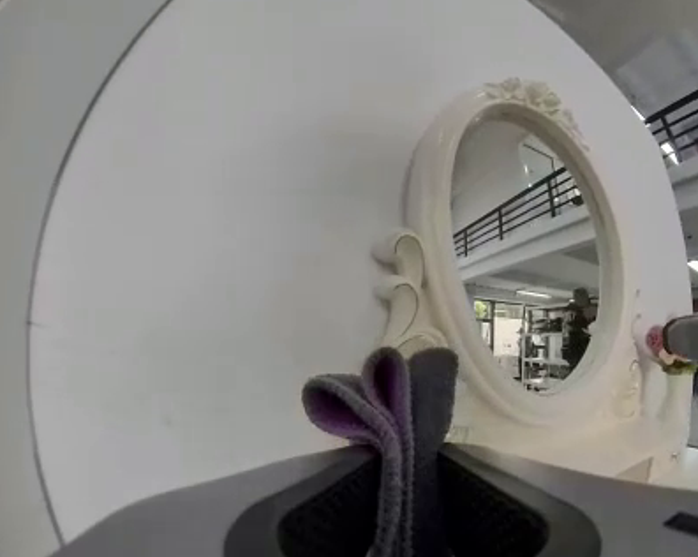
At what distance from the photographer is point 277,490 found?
6.4cm

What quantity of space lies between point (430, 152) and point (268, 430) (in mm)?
448

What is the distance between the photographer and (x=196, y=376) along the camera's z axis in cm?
30.8

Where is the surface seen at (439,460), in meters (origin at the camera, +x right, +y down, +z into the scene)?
(0.033, 0.072, 0.086)

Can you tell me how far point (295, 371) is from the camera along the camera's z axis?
32.1 cm

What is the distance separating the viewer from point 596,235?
0.47 m

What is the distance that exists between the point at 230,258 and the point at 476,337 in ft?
1.12

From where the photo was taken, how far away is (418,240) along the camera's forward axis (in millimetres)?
333

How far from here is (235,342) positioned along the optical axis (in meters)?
0.32

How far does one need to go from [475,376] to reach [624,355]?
440 millimetres

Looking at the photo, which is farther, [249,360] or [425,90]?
[425,90]

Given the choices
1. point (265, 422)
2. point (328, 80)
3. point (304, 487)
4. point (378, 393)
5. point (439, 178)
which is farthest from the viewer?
point (328, 80)

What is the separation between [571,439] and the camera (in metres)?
0.32

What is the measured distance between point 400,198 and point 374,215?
50 millimetres

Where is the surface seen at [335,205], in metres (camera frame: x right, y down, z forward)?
(-0.020, -0.101, 0.369)

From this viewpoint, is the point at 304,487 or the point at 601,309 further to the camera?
the point at 601,309

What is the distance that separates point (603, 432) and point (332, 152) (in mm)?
722

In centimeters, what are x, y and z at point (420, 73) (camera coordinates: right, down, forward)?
(11.8, -40.2, 44.1)

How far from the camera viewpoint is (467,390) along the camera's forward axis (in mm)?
318

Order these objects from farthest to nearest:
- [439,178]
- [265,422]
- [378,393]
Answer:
1. [439,178]
2. [265,422]
3. [378,393]

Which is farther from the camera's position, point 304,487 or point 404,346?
point 404,346

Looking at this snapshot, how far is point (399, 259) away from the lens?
331 mm

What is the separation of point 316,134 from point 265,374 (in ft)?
1.13
